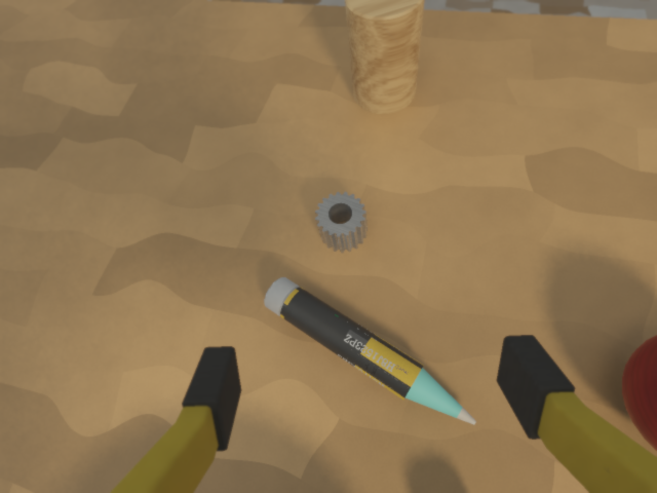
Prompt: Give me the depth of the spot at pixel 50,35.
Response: Looks like 358 mm.

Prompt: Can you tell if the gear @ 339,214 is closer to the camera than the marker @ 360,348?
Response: no

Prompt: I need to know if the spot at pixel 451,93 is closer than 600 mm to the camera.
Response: yes

